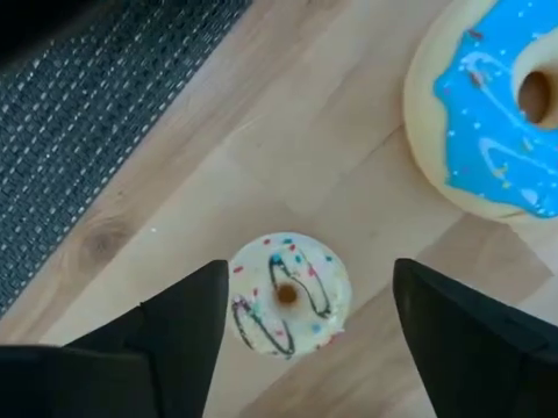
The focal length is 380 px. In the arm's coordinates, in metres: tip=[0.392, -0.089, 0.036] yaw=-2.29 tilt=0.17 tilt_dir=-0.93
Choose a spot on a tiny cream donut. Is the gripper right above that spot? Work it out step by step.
Tiny cream donut: pixel (291, 288)
Where the gripper would land: (306, 255)
Offset right in the picture ~ -0.005 m
Offset up in the picture ~ -0.012 m
Picture right, in the arm's axes = (cos(yaw), sin(yaw)) = (cos(-2.29), sin(-2.29)) = (-0.659, -0.752)
Picture up, in the arm's axes = (-sin(yaw), cos(yaw)) = (0.752, -0.659)
Move = offset right * picture right + offset up * picture up = -0.005 * (-0.659, -0.752) + (-0.012) * (0.752, -0.659) = (-0.006, 0.012) m
Target = tip + move = (0.392, -0.089) + (-0.006, 0.012) = (0.386, -0.077) m
Length of the move = sqrt((-0.006)**2 + 0.012**2) = 0.013 m
Lined up (within 0.02 m)? 0.013 < 0.02, so yes
